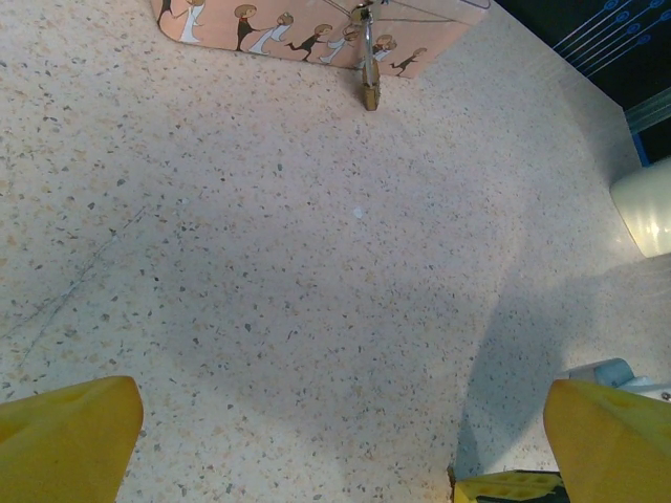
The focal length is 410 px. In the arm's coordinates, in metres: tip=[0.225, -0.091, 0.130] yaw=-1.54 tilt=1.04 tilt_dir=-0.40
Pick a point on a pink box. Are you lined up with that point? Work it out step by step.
Pink box: pixel (210, 21)
Going straight down, the gripper lands at: (187, 417)
Error right in the picture ≈ -0.028 m (measured parallel to the ground, though from here the point appears right of the landing spot)
Error up in the picture ≈ 0.215 m
Picture right, in the arm's axes = (cos(yaw), sin(yaw)) = (cos(-1.54), sin(-1.54)) = (0.031, -1.000)
Picture up, in the arm's axes = (-sin(yaw), cos(yaw)) = (1.000, 0.031)
Move = error right · picture right + error up · picture up = -0.028 · (0.031, -1.000) + 0.215 · (1.000, 0.031) = (0.214, 0.035) m
Goal = tip + move = (0.225, -0.091) + (0.214, 0.035) = (0.439, -0.056) m
Distance to move = √(0.214² + 0.035²) = 0.217 m
Lined up (within 0.02 m)? 0.217 ≥ 0.02, so no
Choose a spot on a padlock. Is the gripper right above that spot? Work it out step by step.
Padlock: pixel (370, 96)
Going straight down, the gripper lands at: (187, 417)
Error right in the picture ≈ 0.101 m
Error up in the picture ≈ 0.236 m
Picture right, in the arm's axes = (cos(yaw), sin(yaw)) = (cos(-1.54), sin(-1.54)) = (0.031, -1.000)
Picture up, in the arm's axes = (-sin(yaw), cos(yaw)) = (1.000, 0.031)
Move = error right · picture right + error up · picture up = 0.101 · (0.031, -1.000) + 0.236 · (1.000, 0.031) = (0.239, -0.094) m
Goal = tip + move = (0.225, -0.091) + (0.239, -0.094) = (0.464, -0.185) m
Distance to move = √(0.239² + (-0.094)²) = 0.257 m
Lined up (within 0.02 m)? 0.257 ≥ 0.02, so no
